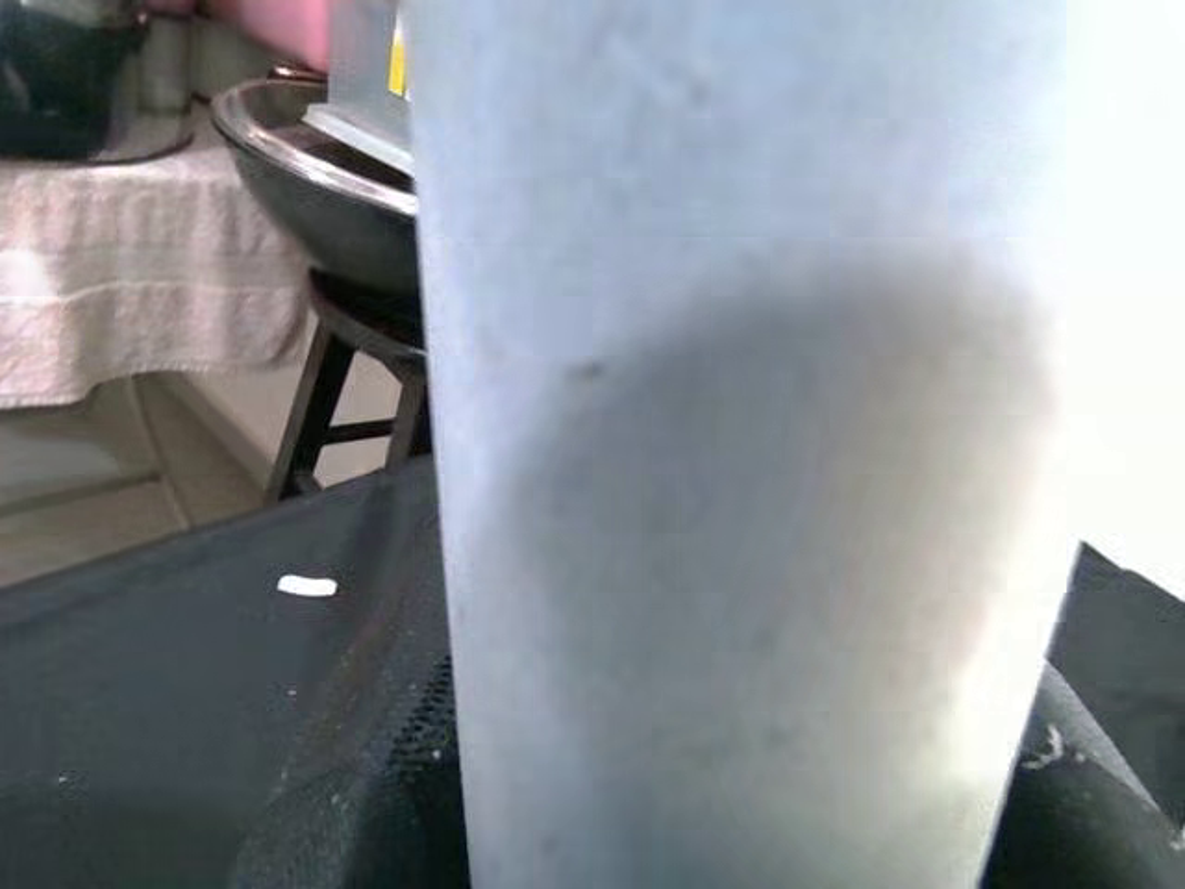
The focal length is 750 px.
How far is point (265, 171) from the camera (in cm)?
49.4
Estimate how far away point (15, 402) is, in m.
0.64
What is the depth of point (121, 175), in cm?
59.4
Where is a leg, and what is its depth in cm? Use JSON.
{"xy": [743, 428], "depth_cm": 4.7}
